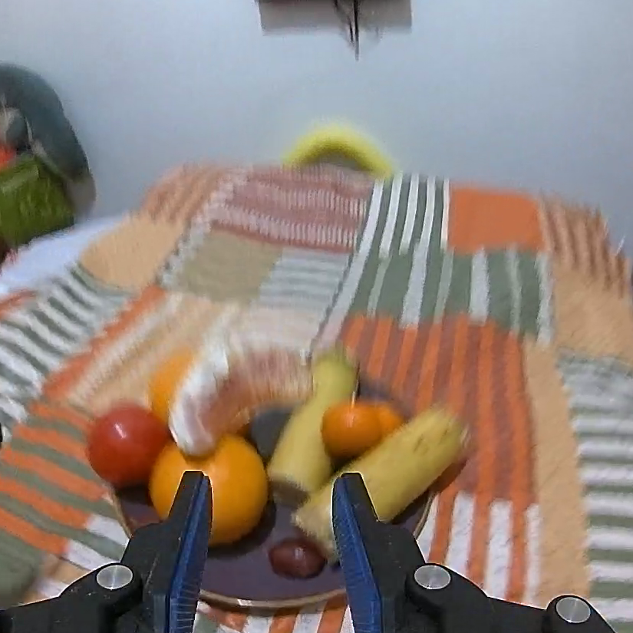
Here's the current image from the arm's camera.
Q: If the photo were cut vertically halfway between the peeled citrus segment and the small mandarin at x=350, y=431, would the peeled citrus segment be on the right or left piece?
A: left
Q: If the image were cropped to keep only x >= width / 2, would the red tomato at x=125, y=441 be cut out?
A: yes
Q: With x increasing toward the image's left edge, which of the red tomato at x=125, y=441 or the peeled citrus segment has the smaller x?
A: the peeled citrus segment
